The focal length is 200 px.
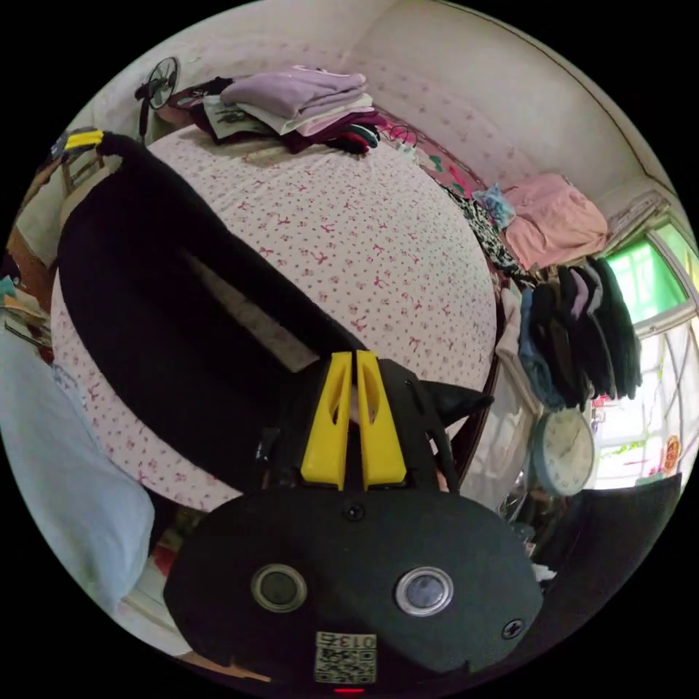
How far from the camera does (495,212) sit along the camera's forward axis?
123.2cm

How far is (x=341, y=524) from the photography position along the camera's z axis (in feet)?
0.139
